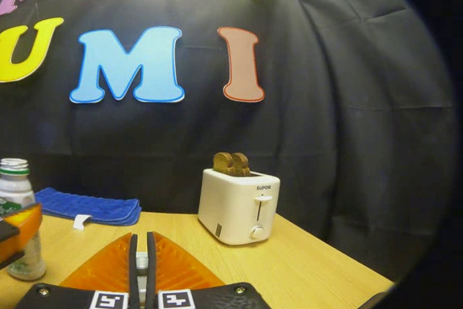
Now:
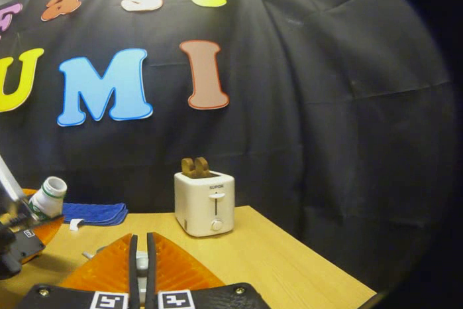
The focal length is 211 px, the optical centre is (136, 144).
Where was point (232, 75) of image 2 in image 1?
[268, 70]
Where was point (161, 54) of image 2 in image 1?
[197, 36]
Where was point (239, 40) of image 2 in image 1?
[276, 35]
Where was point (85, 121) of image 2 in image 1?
[104, 99]
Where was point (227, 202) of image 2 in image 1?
[270, 206]
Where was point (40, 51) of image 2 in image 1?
[59, 21]
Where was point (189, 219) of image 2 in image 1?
[225, 224]
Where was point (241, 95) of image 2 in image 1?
[277, 91]
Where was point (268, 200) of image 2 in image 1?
[297, 207]
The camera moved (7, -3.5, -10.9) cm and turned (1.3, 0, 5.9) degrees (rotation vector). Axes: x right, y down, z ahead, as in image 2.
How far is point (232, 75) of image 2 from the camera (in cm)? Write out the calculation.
In image 1: (268, 70)
Lens distortion: too large to triangulate
Depth ≈ 70.9 cm
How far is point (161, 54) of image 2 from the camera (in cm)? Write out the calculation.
In image 1: (197, 36)
Lens distortion: too large to triangulate
Depth ≈ 73.6 cm
